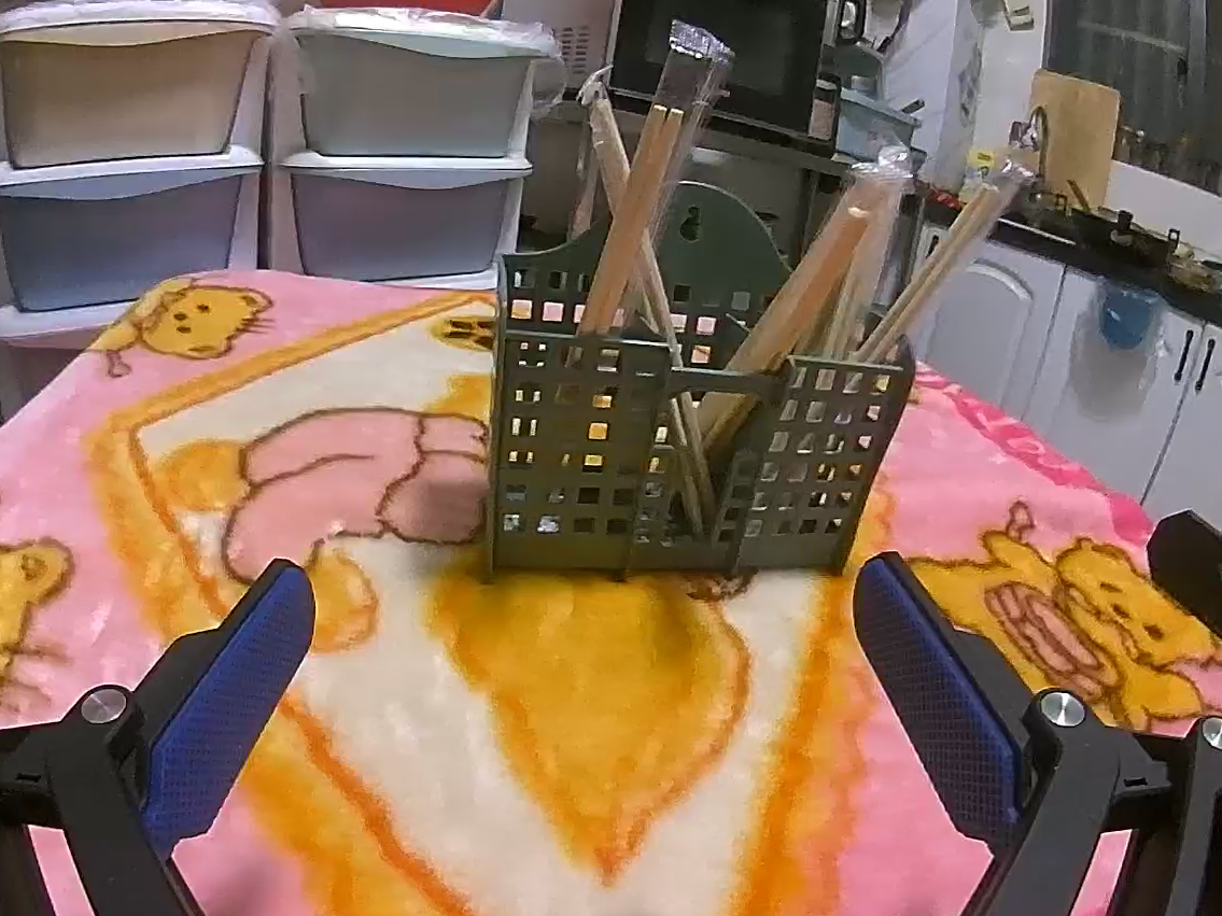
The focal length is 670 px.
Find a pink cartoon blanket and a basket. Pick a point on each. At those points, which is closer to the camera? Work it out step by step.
Pink cartoon blanket: at (530, 818), depth ≈ 16.3 cm
Basket: at (584, 459), depth ≈ 25.5 cm
Comparison: 16.3 < 25.5
Answer: pink cartoon blanket
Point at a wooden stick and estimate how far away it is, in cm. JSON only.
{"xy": [799, 304], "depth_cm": 22.5}
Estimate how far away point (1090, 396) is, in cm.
127.7
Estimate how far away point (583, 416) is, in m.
0.25
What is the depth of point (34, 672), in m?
0.16
